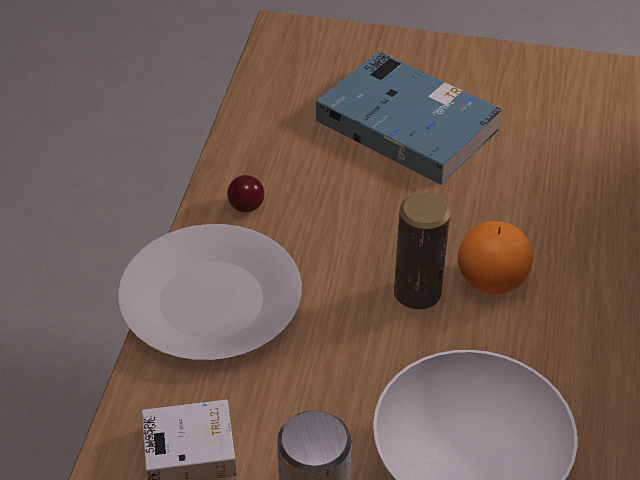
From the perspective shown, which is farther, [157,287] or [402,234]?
[157,287]

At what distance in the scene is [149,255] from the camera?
55.02 inches

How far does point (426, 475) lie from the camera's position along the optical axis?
1.209 metres

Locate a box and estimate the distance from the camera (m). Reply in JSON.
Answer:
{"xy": [189, 442], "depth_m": 1.205}

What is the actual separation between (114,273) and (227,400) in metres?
1.033

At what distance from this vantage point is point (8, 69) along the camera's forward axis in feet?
8.680

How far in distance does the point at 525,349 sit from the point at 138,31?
1.652 meters

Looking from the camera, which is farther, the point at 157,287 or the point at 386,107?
the point at 386,107

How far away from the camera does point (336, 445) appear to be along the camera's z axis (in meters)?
1.093

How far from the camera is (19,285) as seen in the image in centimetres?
221.0

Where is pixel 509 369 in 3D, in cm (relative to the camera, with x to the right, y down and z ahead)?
(19.0, 13.0, 124.0)

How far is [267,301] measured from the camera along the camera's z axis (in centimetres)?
136.6

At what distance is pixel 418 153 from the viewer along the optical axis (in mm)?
1501

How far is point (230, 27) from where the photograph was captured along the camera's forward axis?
2.756 m

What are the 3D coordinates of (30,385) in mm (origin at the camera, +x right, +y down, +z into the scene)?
(-480, 241, 2053)

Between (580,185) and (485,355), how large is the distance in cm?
35.8

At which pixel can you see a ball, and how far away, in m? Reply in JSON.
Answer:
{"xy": [245, 193], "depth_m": 1.441}

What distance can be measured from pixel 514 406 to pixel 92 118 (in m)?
1.507

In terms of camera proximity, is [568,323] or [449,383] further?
[568,323]
